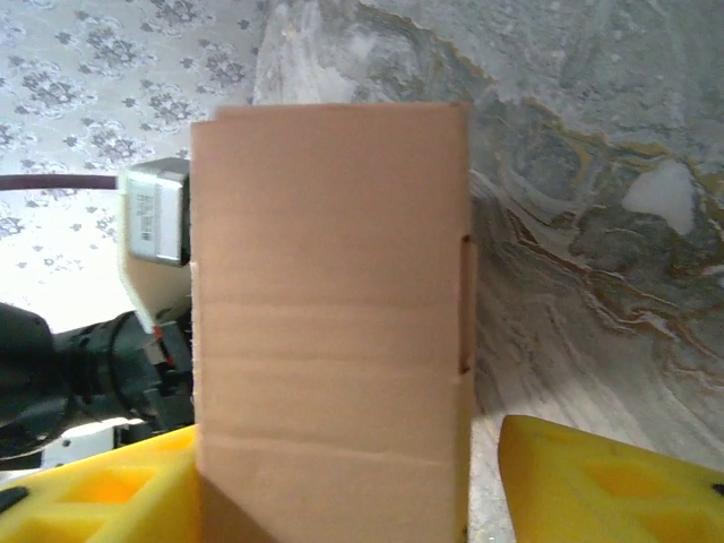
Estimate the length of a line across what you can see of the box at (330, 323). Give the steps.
Physical size: about 4.3 cm
Edges: (194, 323), (473, 323)
Apparent size = 473 - 194 = 279 px
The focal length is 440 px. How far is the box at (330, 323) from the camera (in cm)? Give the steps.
Distance = focal length * physical size / apparent size = 440 * 4.3 / 279 = 6.8 cm
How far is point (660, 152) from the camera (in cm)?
12.7
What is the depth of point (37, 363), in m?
0.20
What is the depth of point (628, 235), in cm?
13.6
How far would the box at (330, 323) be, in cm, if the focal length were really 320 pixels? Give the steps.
Distance = focal length * physical size / apparent size = 320 * 4.3 / 279 = 4.9 cm
